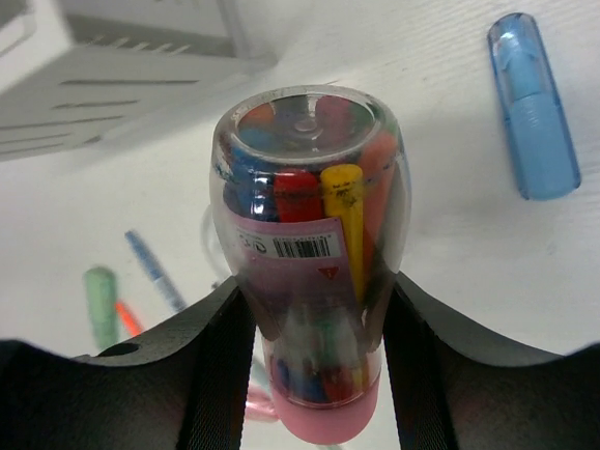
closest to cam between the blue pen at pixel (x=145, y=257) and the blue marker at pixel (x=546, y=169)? the blue marker
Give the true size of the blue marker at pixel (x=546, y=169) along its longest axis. 8.5 cm
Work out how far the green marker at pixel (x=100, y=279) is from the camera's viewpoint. 34.7 cm
